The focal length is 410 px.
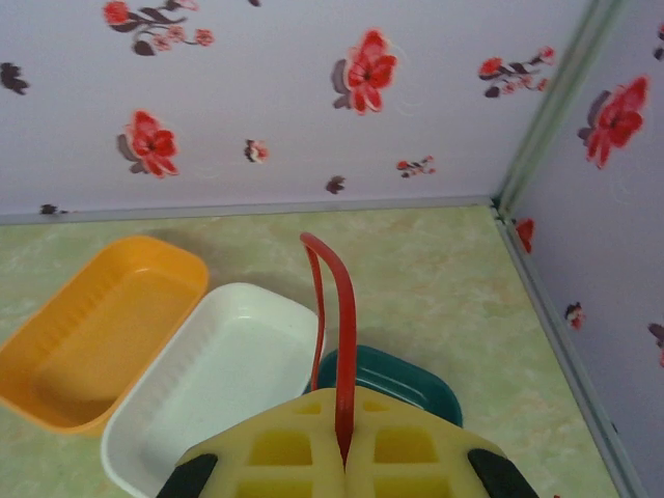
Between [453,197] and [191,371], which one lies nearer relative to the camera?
[191,371]

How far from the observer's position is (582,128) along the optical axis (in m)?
0.553

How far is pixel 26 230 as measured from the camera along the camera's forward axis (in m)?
0.632

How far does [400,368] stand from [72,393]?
390 millimetres

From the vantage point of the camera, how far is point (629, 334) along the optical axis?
0.495m

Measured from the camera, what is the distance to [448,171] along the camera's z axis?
0.696 meters

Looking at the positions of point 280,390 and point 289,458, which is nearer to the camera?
point 289,458

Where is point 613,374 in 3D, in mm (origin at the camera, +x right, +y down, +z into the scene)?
(363, 162, 521)

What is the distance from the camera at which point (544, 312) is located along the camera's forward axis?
0.589 metres

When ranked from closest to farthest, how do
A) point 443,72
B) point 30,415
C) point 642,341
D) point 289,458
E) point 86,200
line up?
point 289,458
point 30,415
point 642,341
point 443,72
point 86,200

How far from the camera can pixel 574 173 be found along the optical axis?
0.577 m

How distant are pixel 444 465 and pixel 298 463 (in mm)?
27

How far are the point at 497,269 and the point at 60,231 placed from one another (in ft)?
2.258

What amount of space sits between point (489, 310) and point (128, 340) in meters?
0.494

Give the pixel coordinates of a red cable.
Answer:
(346,311)

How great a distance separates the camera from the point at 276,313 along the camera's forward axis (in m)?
0.525

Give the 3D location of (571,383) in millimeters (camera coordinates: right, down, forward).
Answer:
(306, 173, 518)

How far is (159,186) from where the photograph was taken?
2.168 feet
